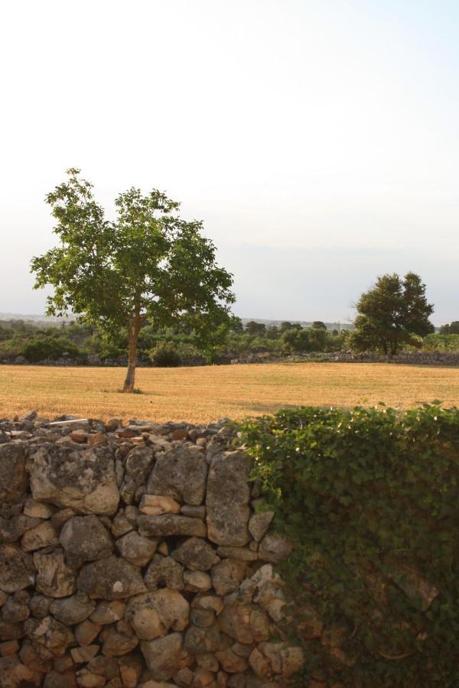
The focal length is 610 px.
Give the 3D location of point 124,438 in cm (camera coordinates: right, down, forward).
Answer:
(-122, 110, 705)

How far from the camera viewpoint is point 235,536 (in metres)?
6.22

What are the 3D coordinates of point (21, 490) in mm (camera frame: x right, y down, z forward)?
(-2262, 1590, 6578)

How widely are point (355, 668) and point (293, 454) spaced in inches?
88.1

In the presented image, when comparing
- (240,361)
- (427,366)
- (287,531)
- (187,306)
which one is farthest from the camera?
(240,361)

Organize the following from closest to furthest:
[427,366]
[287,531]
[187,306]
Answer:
[287,531] < [187,306] < [427,366]

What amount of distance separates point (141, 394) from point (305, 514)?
57.5 feet

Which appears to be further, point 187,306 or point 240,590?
point 187,306

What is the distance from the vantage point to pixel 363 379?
32906 mm

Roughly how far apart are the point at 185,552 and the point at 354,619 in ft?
6.01

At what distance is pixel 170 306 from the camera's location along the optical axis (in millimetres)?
24594

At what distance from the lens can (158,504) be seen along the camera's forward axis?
20.9ft

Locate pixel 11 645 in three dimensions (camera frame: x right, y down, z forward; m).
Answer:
(-2.34, 3.24, 6.51)

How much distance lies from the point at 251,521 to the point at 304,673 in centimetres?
161

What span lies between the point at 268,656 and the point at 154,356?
45666 mm

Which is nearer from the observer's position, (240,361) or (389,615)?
(389,615)

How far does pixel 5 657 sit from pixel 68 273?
18.4 metres

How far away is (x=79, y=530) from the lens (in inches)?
252

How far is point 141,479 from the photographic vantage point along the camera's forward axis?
6.48m

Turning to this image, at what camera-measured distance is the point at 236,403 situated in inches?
738

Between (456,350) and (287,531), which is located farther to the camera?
(456,350)

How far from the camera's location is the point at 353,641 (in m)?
6.13

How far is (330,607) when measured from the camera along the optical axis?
6102mm
